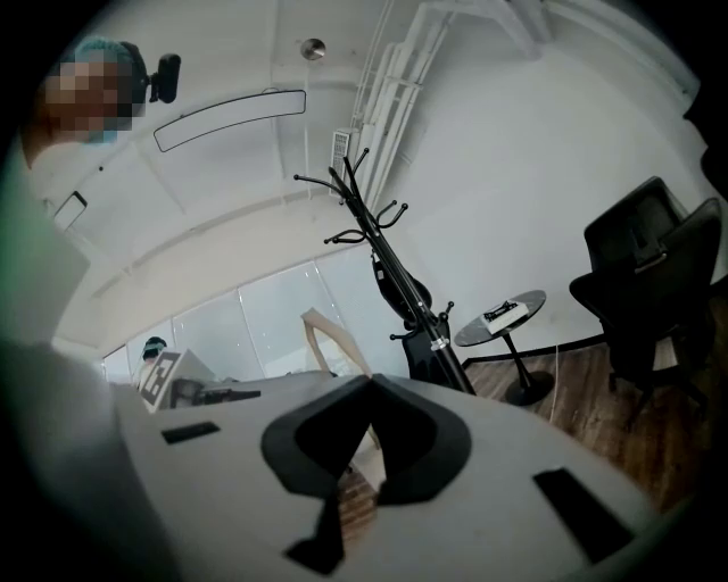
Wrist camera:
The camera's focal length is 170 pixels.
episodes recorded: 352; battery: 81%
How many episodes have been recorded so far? So far, 352 episodes have been recorded.
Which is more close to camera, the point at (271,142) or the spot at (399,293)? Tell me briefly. Closer: the spot at (399,293)
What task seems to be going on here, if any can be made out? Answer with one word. Unclear
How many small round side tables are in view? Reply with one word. One
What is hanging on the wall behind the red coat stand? The coat stand is black, not red.
